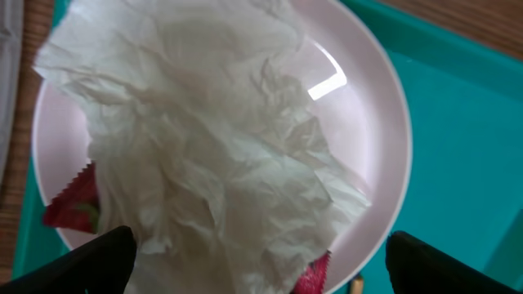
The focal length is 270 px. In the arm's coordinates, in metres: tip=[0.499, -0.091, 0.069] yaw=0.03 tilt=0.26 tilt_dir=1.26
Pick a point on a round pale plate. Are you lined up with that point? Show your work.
Round pale plate: at (341, 66)
Spot straight below the gripper: (254, 207)
Offset right in the image ≈ 0.048 m
Offset up in the image ≈ 0.066 m
Image right, in the arm's axes = (cos(yaw), sin(yaw)) = (cos(0.03), sin(0.03)) = (1.000, 0.030)
Image up, in the arm's axes = (-sin(yaw), cos(yaw)) = (-0.030, 1.000)
Move = offset right × image right + offset up × image up = 0.048 × (1.000, 0.030) + 0.066 × (-0.030, 1.000) = (0.046, 0.067) m
Goal = tip + move = (0.499, -0.091) + (0.046, 0.067) = (0.545, -0.024) m
Length of the move = √(0.046² + 0.067²) = 0.081 m
Lined up (within 0.02 m)? 0.081 ≥ 0.02, so no
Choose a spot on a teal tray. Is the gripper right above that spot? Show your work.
Teal tray: at (462, 78)
Spot straight below the gripper: (254, 207)
Offset right in the image ≈ 0.123 m
Offset up in the image ≈ 0.061 m
Image right, in the arm's axes = (cos(yaw), sin(yaw)) = (cos(0.03), sin(0.03)) = (1.000, 0.030)
Image up, in the arm's axes = (-sin(yaw), cos(yaw)) = (-0.030, 1.000)
Move = offset right × image right + offset up × image up = 0.123 × (1.000, 0.030) + 0.061 × (-0.030, 1.000) = (0.121, 0.065) m
Goal = tip + move = (0.499, -0.091) + (0.121, 0.065) = (0.620, -0.026) m
Length of the move = √(0.121² + 0.065²) = 0.137 m
Lined up (within 0.02 m)? 0.137 ≥ 0.02, so no
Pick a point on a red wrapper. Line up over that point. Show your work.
Red wrapper: at (73, 209)
Spot straight below the gripper: (254, 207)
Offset right in the image ≈ -0.073 m
Offset up in the image ≈ 0.006 m
Image right, in the arm's axes = (cos(yaw), sin(yaw)) = (cos(0.03), sin(0.03)) = (1.000, 0.030)
Image up, in the arm's axes = (-sin(yaw), cos(yaw)) = (-0.030, 1.000)
Move = offset right × image right + offset up × image up = -0.073 × (1.000, 0.030) + 0.006 × (-0.030, 1.000) = (-0.073, 0.004) m
Goal = tip + move = (0.499, -0.091) + (-0.073, 0.004) = (0.426, -0.087) m
Length of the move = √((-0.073)² + 0.004²) = 0.073 m
Already lined up (within 0.02 m)? 0.073 ≥ 0.02, so no
